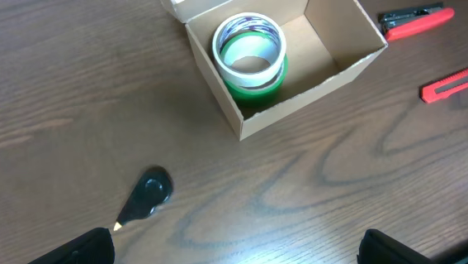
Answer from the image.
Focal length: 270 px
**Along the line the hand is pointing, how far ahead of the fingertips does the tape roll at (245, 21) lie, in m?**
0.301 metres.

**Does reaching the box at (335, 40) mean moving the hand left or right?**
Right.

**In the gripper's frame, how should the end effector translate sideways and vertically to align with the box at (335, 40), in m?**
Right 0.144 metres, up 0.045 metres.

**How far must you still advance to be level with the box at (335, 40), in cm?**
33.6 centimetres.

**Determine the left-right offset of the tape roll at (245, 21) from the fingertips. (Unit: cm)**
Right 1.5 centimetres.

